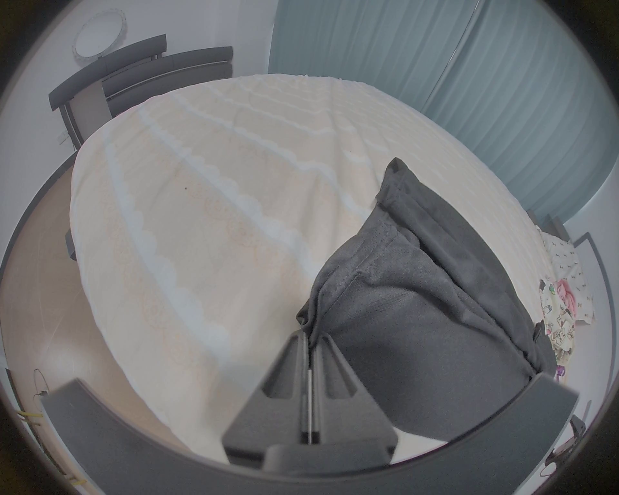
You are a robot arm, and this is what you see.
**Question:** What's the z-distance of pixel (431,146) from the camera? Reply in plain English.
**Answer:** Approximately 35 cm.

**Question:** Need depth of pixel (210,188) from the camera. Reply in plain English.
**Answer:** 13 cm from the camera.

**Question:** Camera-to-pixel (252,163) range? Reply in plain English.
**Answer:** Maybe 15 cm.

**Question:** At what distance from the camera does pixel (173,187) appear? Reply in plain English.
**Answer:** About 12 cm.

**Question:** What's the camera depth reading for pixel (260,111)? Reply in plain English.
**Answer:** Somewhere near 23 cm.

